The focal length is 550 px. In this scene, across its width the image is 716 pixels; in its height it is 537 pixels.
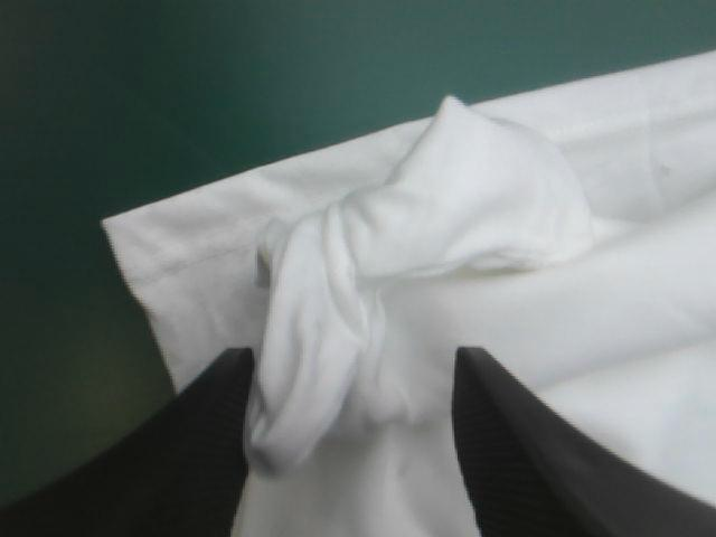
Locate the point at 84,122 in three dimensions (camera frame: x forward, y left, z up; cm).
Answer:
(16.4, 7.9, 3.5)

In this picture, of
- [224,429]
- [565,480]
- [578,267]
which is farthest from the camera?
[578,267]

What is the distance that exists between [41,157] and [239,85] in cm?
6.2

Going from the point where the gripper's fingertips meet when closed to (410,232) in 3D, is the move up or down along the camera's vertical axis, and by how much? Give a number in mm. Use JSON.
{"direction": "up", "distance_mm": 33}

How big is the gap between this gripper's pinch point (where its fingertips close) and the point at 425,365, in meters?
0.024

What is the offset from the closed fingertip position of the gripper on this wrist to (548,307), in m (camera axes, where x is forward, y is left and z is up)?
(0.015, -0.046, 0.015)

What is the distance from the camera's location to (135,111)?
0.165 meters

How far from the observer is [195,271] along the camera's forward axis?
0.169 metres

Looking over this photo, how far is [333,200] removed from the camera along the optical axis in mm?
171

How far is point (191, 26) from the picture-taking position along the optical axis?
0.164 metres

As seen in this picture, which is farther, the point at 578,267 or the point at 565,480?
the point at 578,267

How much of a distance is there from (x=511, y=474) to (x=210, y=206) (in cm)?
11.6

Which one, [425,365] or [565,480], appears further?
[425,365]

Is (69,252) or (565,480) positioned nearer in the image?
(565,480)

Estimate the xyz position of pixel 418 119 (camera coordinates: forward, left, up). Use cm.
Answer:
(17.0, -2.0, 3.7)

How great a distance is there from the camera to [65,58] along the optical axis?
0.163 m

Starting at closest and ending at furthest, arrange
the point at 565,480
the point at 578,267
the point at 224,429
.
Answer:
the point at 565,480
the point at 224,429
the point at 578,267

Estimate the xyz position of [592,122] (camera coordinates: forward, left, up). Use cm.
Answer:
(17.2, -7.4, 3.7)

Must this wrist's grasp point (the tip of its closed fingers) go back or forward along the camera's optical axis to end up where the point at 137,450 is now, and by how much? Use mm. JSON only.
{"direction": "back", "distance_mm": 42}

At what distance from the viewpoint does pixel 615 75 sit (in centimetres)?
17.2

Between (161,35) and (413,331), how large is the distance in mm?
112

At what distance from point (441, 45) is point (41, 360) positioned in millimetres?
155

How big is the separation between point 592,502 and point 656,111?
145 mm

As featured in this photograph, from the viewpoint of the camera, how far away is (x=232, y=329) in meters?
0.171

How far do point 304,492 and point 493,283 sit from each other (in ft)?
0.270

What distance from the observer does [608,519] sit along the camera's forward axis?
0.061 metres

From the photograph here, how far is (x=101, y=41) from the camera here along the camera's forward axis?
163 millimetres
